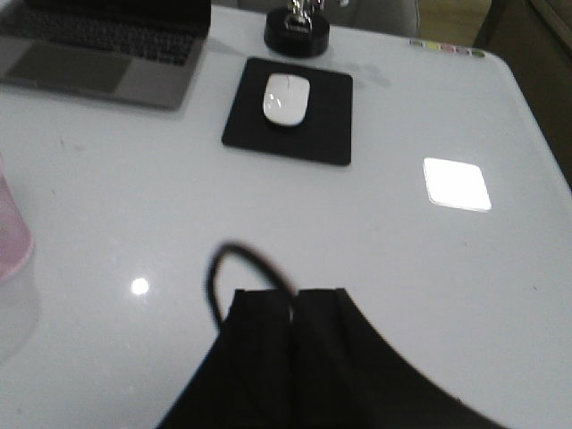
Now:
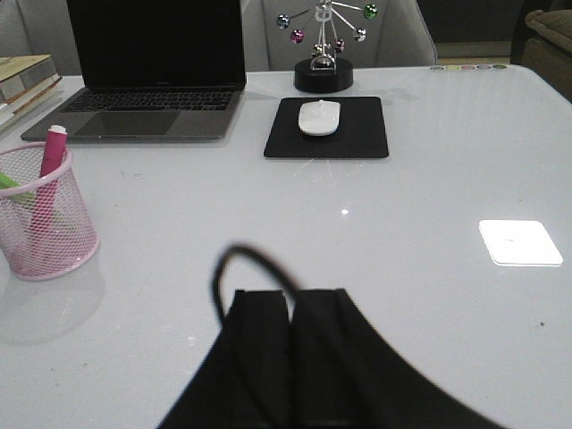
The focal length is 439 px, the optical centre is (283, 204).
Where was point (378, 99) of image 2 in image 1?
[350, 79]
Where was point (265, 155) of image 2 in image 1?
[224, 141]
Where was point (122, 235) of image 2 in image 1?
[61, 236]
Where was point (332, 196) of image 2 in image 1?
[289, 210]
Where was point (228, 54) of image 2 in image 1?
out of view
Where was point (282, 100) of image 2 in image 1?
[249, 61]
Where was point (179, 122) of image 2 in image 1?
[129, 77]
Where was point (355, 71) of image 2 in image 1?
[331, 30]
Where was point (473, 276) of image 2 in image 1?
[406, 330]
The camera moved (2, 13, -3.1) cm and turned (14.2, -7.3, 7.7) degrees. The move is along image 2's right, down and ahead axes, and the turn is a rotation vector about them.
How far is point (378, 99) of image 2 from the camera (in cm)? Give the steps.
Same point in image 1: (350, 79)
Lens distortion: small
With the camera's turn undone = (350, 79) rotated by (-14.2, 7.3, -7.7) degrees = (395, 178)
Parallax in y = 178 - 99 = 79 px
Pixels from centre = 178 - 204 = -26 px
Depth = (focal length × move down - pixels from centre × move ahead) / parallax = (439 × 13 - (-26) × (-3.1)) / 79 = (5707 - 80.6) / 79 = 5626.4 / 79 = 71.2 cm
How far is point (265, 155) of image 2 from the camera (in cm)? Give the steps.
Same point in image 1: (224, 141)
Lens distortion: small
With the camera's turn undone = (224, 141) rotated by (-14.2, 7.3, -7.7) degrees = (280, 255)
Parallax in y = 255 - 155 = 100 px
Pixels from centre = 255 - 204 = 51 px
Depth = (focal length × move down - pixels from centre × move ahead) / parallax = (439 × 13 - 51 × (-3.1)) / 100 = (5707 - (-158.1)) / 100 = 5865.1 / 100 = 58.7 cm
